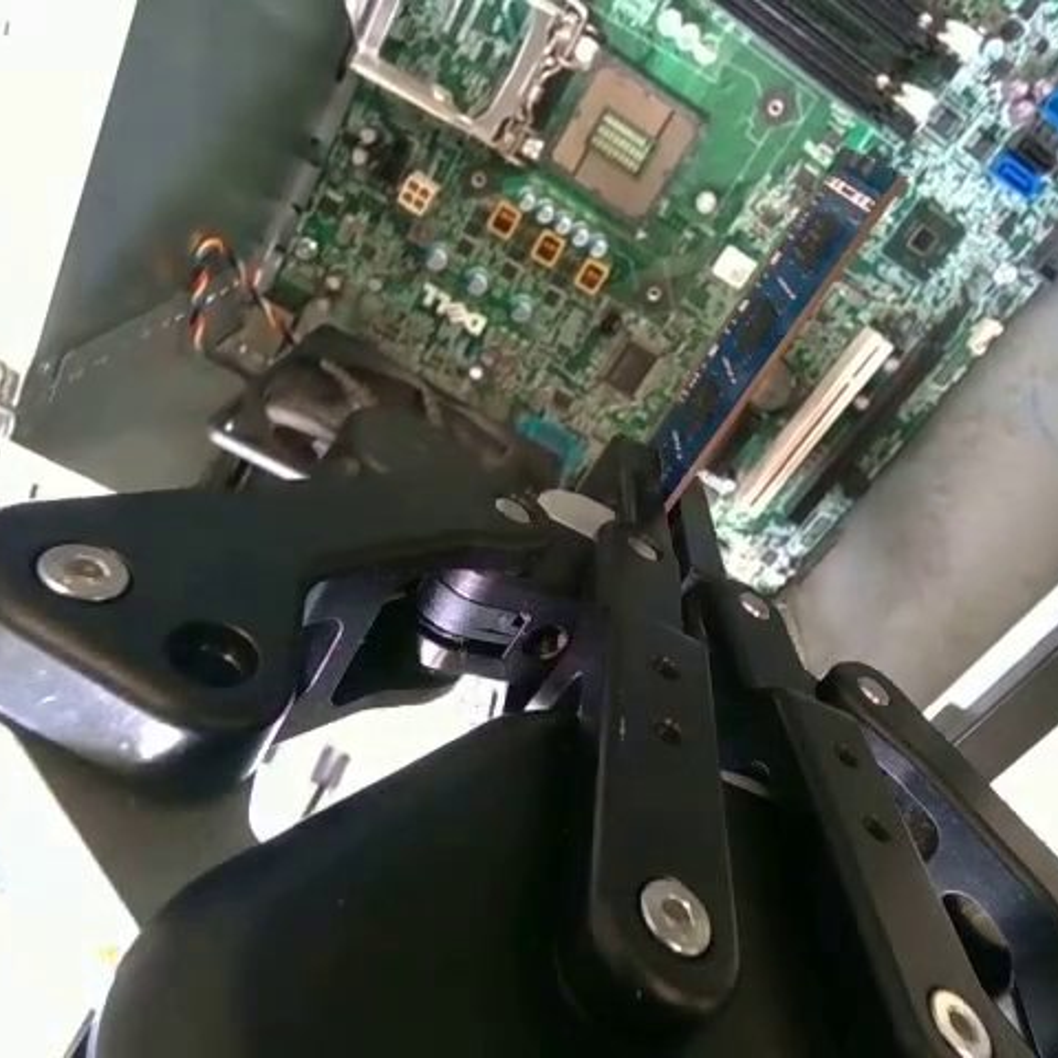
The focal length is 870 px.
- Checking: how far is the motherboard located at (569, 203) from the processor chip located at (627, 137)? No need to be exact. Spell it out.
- Three centimetres.
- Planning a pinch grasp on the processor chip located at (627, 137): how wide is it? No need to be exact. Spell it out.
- Four centimetres.
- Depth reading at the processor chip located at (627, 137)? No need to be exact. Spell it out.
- Thirty centimetres.
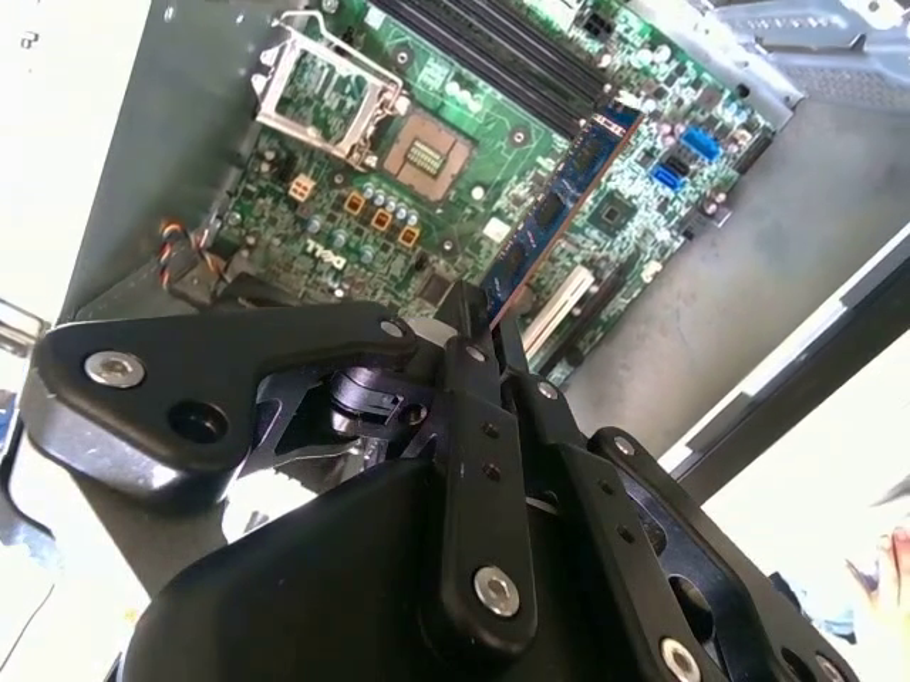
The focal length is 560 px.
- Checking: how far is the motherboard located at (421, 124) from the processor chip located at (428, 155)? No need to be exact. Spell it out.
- Two centimetres.
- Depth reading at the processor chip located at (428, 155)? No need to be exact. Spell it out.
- Thirty-two centimetres.
